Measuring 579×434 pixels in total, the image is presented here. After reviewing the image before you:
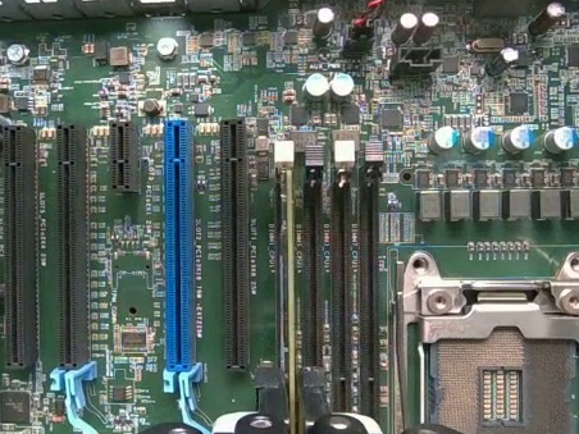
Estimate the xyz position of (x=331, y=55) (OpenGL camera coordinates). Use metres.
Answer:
(0.015, 0.060, -0.189)

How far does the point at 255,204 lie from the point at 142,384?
80mm

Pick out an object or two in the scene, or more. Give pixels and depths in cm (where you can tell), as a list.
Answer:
- CPU socket (501, 374): 18.5 cm
- ram (292, 283)

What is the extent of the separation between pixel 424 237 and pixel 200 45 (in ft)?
0.359

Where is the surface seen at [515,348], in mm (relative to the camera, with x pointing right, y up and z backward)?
(81, -47, -184)

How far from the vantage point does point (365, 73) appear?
0.189 meters

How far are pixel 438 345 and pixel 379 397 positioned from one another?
0.094 ft

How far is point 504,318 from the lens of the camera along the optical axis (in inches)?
7.13

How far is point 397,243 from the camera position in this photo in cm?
18.7

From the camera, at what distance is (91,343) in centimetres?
18.6

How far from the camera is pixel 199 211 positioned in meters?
0.187

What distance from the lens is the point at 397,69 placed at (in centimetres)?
18.3

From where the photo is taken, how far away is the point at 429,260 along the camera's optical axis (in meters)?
0.186

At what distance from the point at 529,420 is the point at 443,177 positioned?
9.2 cm

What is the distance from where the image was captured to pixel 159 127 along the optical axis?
18.8 cm
